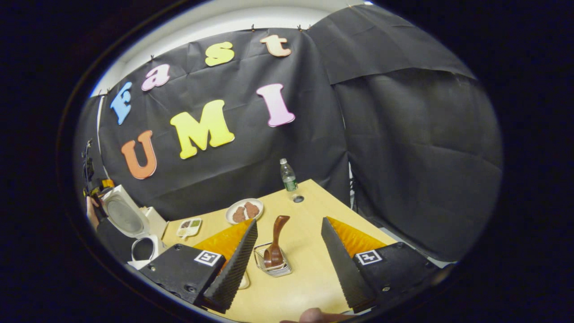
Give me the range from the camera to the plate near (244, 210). 26.3 in.
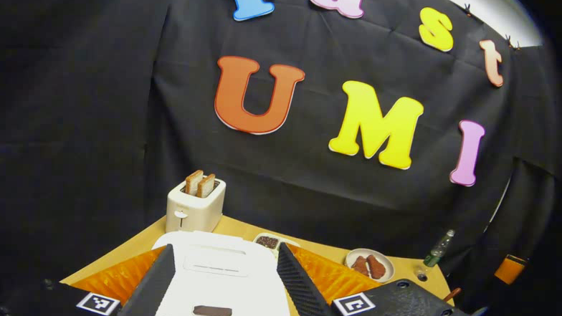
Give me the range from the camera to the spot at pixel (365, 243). 33.4 in.
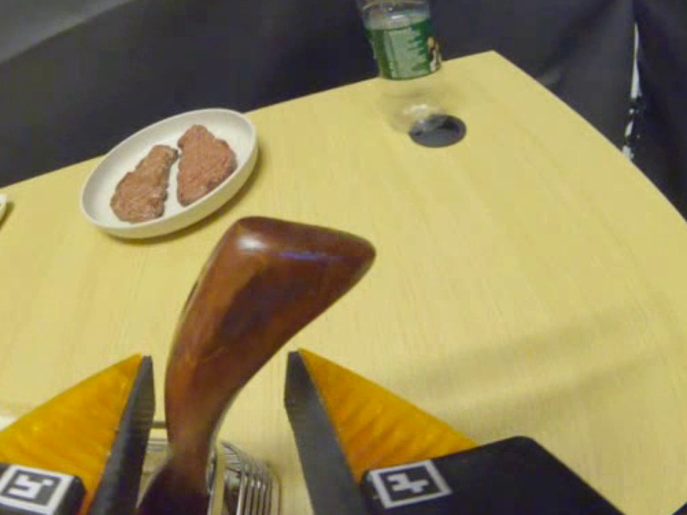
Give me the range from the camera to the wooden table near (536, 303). 9.9 in.
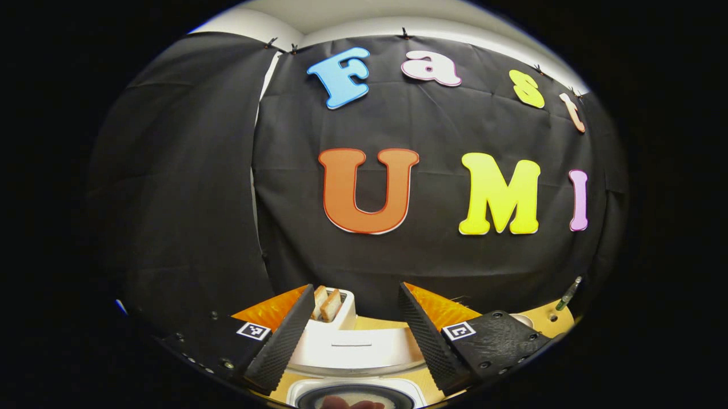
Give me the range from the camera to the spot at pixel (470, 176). 18.7 in.
